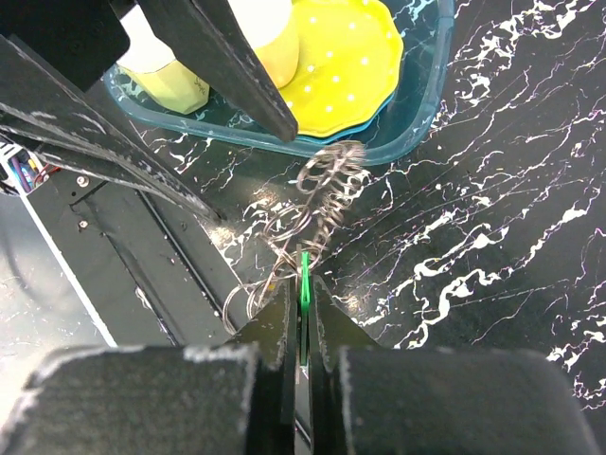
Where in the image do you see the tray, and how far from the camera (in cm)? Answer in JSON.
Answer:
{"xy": [421, 114], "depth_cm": 37.0}

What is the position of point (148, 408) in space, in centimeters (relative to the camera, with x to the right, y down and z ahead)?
(-1.3, 1.5, 3.1)

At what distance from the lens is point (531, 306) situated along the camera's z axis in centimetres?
41.3

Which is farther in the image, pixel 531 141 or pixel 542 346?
pixel 531 141

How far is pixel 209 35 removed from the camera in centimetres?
11.9

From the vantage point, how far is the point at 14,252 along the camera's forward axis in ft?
1.53

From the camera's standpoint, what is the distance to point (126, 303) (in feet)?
1.45

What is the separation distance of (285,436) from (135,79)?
1.355ft

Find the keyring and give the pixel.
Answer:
(321, 185)

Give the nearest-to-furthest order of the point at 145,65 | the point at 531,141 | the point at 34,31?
the point at 34,31, the point at 145,65, the point at 531,141

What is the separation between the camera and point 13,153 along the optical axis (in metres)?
0.49

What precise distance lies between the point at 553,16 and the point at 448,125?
0.650ft

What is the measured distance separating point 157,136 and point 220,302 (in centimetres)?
22.9

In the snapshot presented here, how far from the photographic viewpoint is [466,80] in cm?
45.8

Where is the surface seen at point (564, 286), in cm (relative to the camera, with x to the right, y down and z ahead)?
(29.1, 6.2, 41.4)

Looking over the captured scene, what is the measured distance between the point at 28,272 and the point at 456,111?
56.9 centimetres

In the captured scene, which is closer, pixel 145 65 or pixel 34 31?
pixel 34 31

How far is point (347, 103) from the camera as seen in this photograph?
1.419 feet

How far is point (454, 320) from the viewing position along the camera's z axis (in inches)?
16.40
